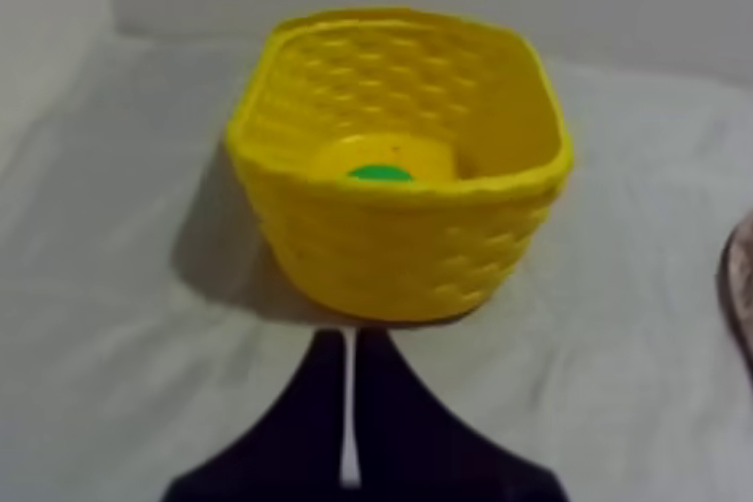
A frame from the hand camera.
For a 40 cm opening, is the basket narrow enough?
yes

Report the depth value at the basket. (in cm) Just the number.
29.1

